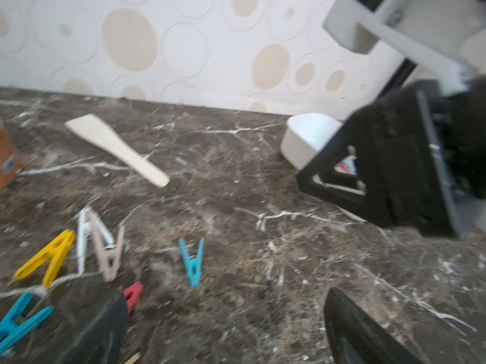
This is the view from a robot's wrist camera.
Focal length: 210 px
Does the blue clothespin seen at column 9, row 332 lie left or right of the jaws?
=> left
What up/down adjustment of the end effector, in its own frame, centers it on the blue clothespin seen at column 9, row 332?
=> 0.096 m down
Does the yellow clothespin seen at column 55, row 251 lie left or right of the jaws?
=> left
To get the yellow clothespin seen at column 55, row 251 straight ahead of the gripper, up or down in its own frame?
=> down
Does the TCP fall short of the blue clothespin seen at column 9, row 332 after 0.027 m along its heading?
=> yes
